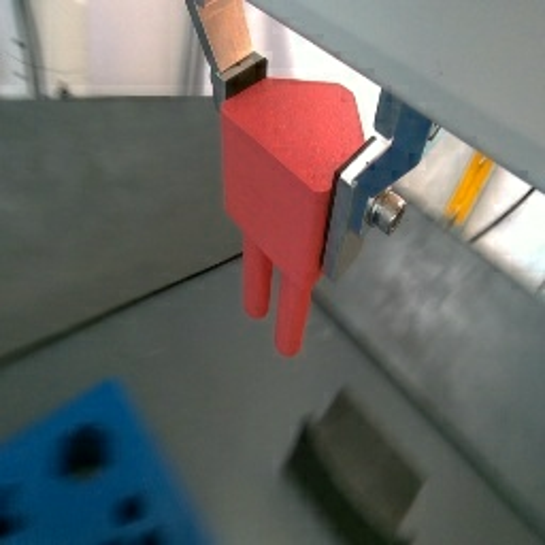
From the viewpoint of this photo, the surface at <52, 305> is 38.3 cm away.
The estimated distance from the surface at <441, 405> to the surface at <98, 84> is 89.6 cm.
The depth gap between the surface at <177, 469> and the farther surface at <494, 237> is 25.2 cm.
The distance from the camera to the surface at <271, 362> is 46.4 cm.
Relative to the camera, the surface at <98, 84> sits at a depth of 81.5 cm.
